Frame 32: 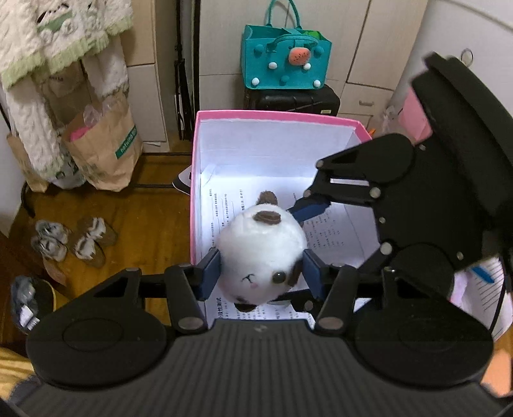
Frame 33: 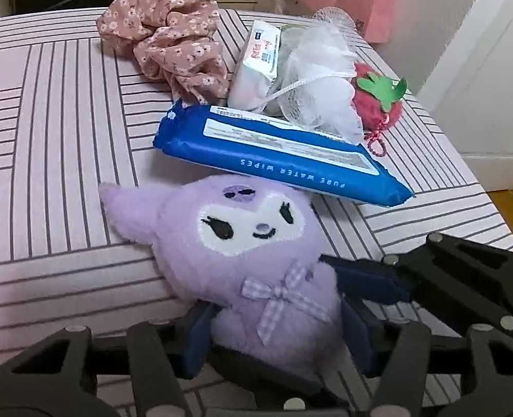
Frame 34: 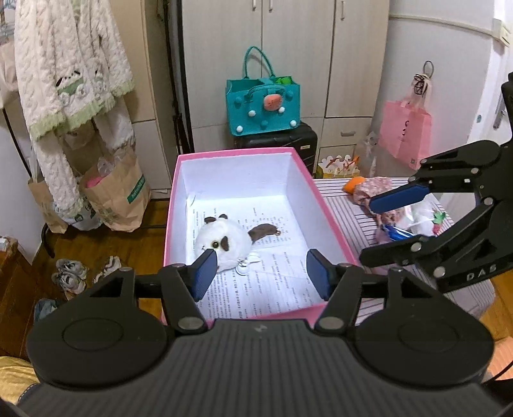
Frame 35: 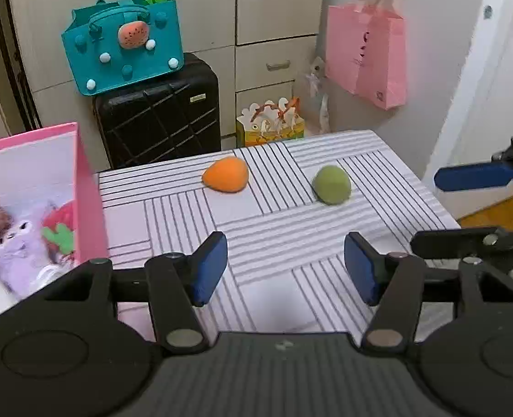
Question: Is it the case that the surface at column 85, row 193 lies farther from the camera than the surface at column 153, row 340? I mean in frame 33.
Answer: Yes

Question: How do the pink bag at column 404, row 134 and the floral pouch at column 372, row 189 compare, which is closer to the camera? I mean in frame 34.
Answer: The floral pouch

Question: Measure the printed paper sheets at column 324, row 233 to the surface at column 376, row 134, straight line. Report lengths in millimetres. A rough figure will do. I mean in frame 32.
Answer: Roughly 1119 millimeters

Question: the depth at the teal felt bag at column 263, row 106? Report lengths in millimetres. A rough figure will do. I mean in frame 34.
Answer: Roughly 885 millimeters

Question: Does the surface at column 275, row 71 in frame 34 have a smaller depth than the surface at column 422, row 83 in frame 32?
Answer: No

